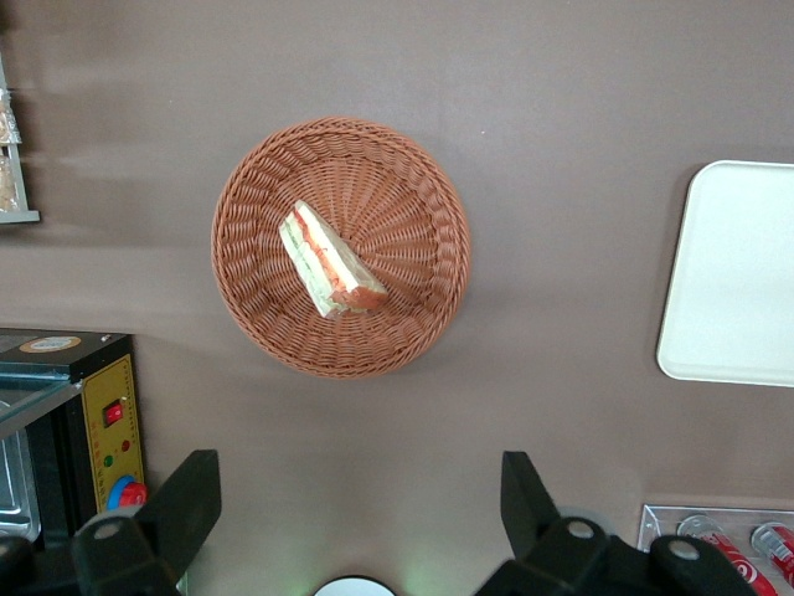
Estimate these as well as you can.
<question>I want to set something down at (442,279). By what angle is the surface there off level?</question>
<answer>56°</answer>
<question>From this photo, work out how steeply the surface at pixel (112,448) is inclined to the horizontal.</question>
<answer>90°</answer>
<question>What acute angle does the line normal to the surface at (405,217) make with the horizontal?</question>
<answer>89°</answer>
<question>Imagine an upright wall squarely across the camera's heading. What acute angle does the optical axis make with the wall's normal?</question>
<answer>77°</answer>
